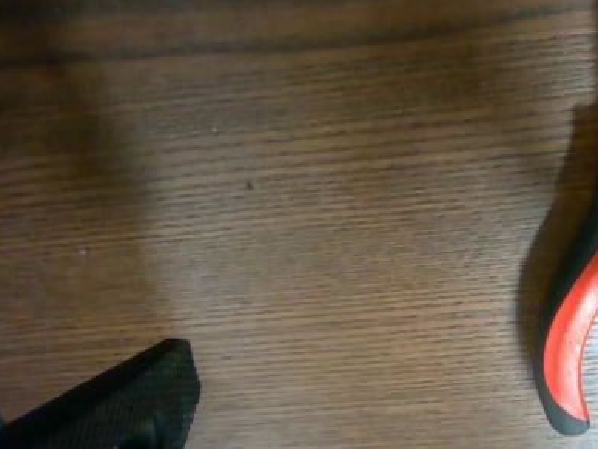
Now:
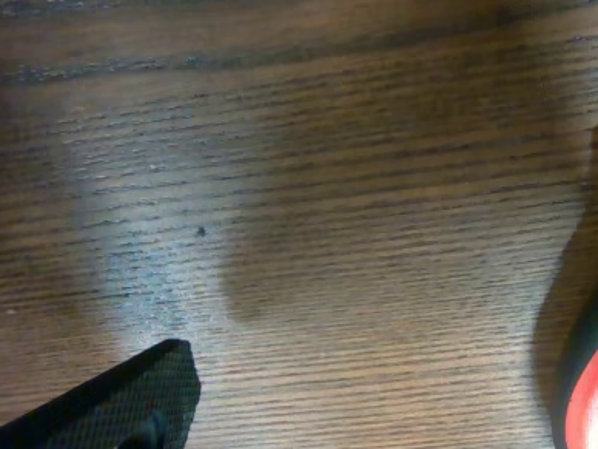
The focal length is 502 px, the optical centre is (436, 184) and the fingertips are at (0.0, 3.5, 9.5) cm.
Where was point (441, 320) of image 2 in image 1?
[442, 270]
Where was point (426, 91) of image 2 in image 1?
[437, 75]
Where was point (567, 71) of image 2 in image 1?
[549, 62]
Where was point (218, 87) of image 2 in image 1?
[272, 66]
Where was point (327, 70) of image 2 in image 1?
[361, 55]
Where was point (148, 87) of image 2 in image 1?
[218, 65]
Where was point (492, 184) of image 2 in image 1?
[488, 152]
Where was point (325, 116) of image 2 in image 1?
[357, 92]
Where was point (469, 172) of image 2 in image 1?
[469, 142]
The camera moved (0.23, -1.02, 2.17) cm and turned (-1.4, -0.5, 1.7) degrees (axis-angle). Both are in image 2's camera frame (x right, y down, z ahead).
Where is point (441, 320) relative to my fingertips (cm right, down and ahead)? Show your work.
Same point in image 1: (442, 270)
Lens distortion: small
Corrected for the turn = (442, 270) rotated by (1.4, 0.5, -1.7) degrees = (449, 257)
Parallax in y = 257 − 320 = -63 px
Pixels from centre = 257 − 184 = 73 px
Depth = (focal length × move down − pixels from centre × move ahead) ÷ parallax = (502 × (-1.02) − 73 × 2.17) ÷ (-63) = (-512.04 − 158.41) ÷ (-63) = -670.45 ÷ (-63) = 10.6 cm
Right of the camera = (x − centre x) × depth ÷ focal length = (441 − 436) × 10.6 ÷ 502 = 0.1 cm
Down from the camera = (y − centre y) × depth ÷ focal length = (320 − 184) × 10.6 ÷ 502 = 2.9 cm
Offset = (right, down, depth) − fingertips = (0.1, 2.9, 10.6) − (0.0, 3.5, 9.5) = (0.1, -0.6, 1.1) cm
Would closing now pinch that exact spot? maybe
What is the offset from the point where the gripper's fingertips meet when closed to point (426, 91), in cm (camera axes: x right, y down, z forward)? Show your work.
Same point in image 1: (437, 75)
Lens distortion: small
Corrected for the turn = (437, 75) rotated by (1.4, 0.5, -1.7) degrees = (438, 62)
Parallax in y = 62 − 91 = -29 px
Pixels from centre = 62 − 184 = -122 px
Depth = (focal length × move down − pixels from centre × move ahead) ÷ parallax = (502 × (-1.02) − (-122) × 2.17) ÷ (-29) = (-512.04 − (-264.74)) ÷ (-29) = -247.3 ÷ (-29) = 8.5 cm
Right of the camera = (x − centre x) × depth ÷ focal length = (426 − 436) × 8.5 ÷ 502 = -0.2 cm
Down from the camera = (y − centre y) × depth ÷ focal length = (91 − 184) × 8.5 ÷ 502 = -1.6 cm
Offset = (right, down, depth) − fingertips = (-0.2, -1.6, 8.5) − (0.0, 3.5, 9.5) = (-0.2, -5.1, -1.0) cm
Would closing now pinch that exact spot? no
